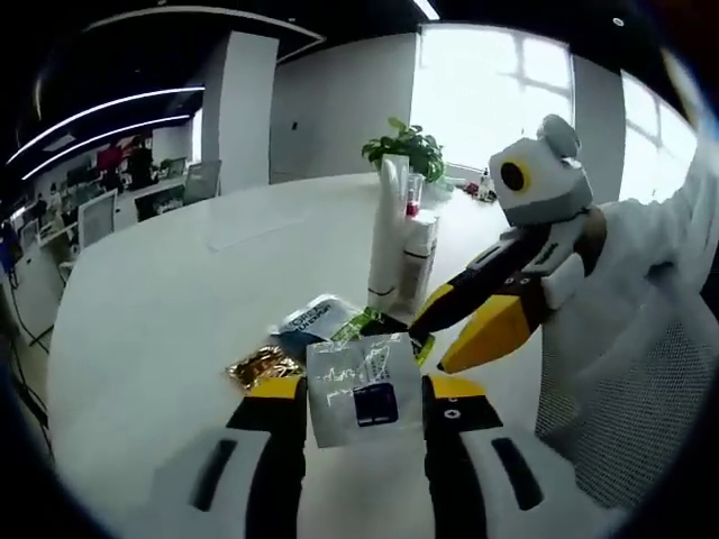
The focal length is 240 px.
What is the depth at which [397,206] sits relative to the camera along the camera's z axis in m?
0.229

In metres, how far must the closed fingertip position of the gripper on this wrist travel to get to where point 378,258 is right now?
0.150

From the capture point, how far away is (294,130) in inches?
112.48

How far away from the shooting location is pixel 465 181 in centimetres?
157.6

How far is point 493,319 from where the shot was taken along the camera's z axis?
0.095 meters

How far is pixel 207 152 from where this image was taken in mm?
2185

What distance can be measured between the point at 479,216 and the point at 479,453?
35.98 inches

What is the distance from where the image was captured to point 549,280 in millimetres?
91

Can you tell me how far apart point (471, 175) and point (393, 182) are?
7.587 ft

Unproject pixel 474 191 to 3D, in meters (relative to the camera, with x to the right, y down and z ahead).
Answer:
(0.670, -0.479, 1.283)

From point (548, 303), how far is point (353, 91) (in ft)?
10.100

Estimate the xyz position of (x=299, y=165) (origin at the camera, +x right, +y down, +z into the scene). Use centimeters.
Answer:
(-92.9, -148.1, 305.6)

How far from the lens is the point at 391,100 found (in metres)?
2.130

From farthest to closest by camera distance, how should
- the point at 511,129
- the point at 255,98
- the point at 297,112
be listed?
the point at 297,112 > the point at 255,98 > the point at 511,129

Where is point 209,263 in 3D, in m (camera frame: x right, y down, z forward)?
(-0.287, -0.012, 0.372)

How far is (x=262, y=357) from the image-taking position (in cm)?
21.5

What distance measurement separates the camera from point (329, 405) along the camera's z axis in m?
0.103

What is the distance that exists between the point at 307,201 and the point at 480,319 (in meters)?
0.774

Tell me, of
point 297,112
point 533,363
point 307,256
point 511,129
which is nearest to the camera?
point 533,363

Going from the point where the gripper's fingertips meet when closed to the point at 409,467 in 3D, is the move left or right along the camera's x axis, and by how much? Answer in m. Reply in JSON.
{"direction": "right", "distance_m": 0.037}

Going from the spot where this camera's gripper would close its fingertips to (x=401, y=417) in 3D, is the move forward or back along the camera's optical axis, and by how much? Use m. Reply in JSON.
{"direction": "back", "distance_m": 0.025}

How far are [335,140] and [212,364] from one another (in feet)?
9.832

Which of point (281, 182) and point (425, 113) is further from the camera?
point (281, 182)

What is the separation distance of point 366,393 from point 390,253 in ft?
0.558

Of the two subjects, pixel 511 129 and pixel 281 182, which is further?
pixel 281 182

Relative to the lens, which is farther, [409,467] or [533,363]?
[533,363]

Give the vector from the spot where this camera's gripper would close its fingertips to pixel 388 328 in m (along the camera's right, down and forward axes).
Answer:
(0.029, 0.017, 0.142)
